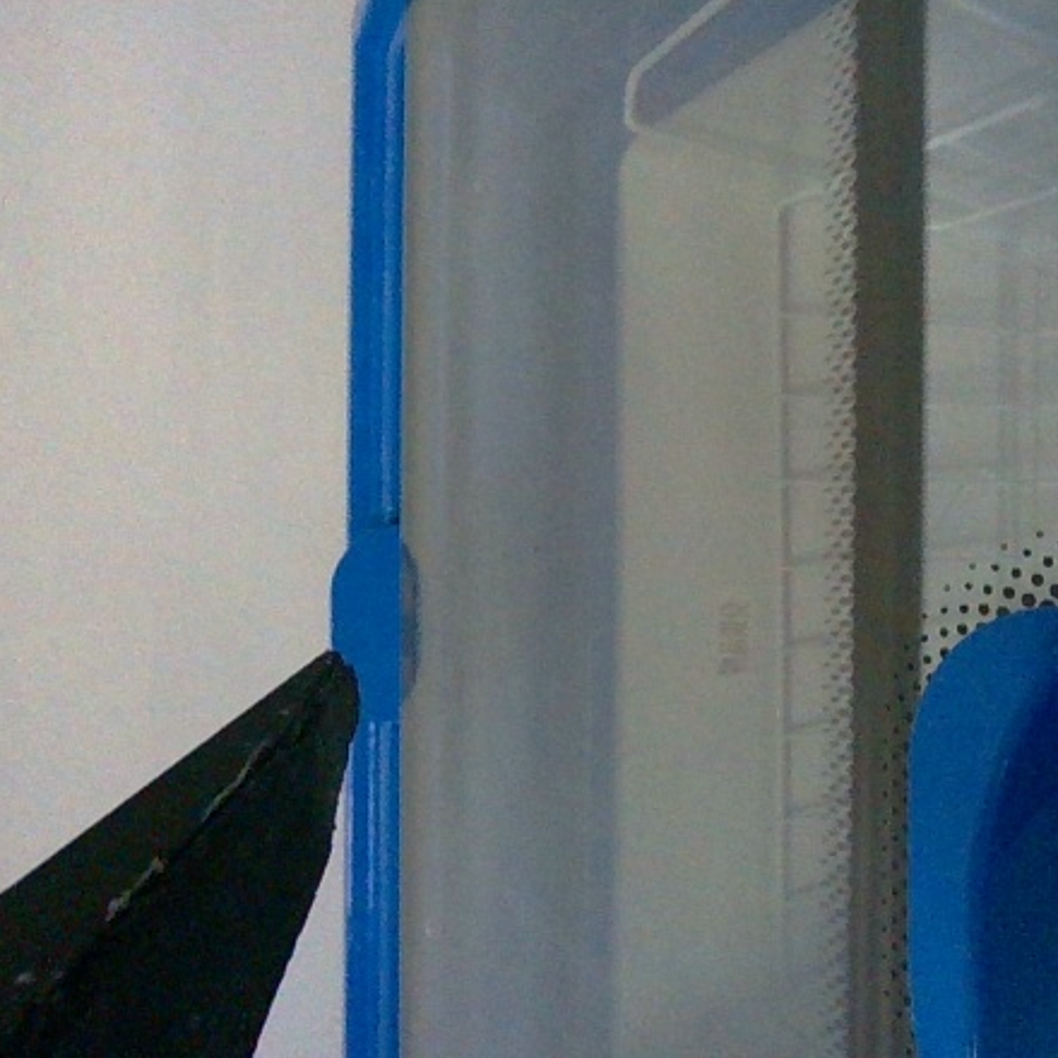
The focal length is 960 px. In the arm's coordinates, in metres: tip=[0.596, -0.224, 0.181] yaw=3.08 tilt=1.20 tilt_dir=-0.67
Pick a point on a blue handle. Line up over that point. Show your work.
Blue handle: pixel (1047, 840)
Going straight down, the gripper lands at: (908, 684)
Offset right in the picture ≈ 0.019 m
Offset up in the picture ≈ -0.013 m
Picture right, in the arm's axes = (cos(yaw), sin(yaw)) = (cos(3.08), sin(3.08)) = (-0.998, 0.062)
Picture up, in the arm's axes = (-sin(yaw), cos(yaw)) = (-0.062, -0.998)
Move = offset right × picture right + offset up × picture up = 0.019 × (-0.998, 0.062) + (-0.013) × (-0.062, -0.998) = (-0.018, 0.014) m
Goal = tip + move = (0.596, -0.224) + (-0.018, 0.014) = (0.578, -0.210) m
Distance to move = √((-0.018)² + 0.014²) = 0.023 m
Lined up to begin with (within 0.02 m)? 0.023 ≥ 0.02, so no
